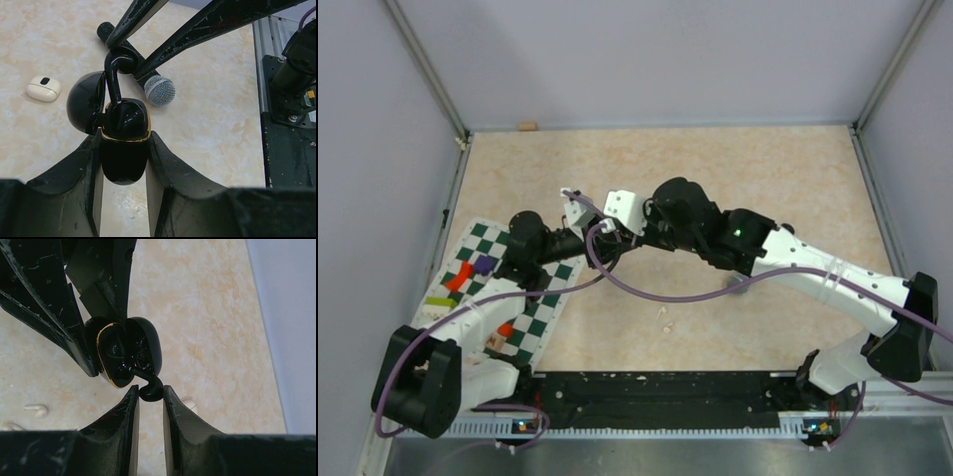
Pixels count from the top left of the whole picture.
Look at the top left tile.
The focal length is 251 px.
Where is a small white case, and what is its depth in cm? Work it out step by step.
Location: (43, 89)
Edges: (27, 84), (60, 93)
Span in pixels = √((60 - 27)² + (93 - 84)²) = 34 px
Real span ≈ 5.4 cm
Depth = focal length × real span / span in pixels = 251 × 5.4 / 34 = 39.9 cm
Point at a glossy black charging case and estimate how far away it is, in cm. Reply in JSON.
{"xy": [124, 139], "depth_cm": 10.4}
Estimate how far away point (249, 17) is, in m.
0.090
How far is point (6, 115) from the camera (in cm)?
39.6
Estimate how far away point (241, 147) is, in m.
0.408
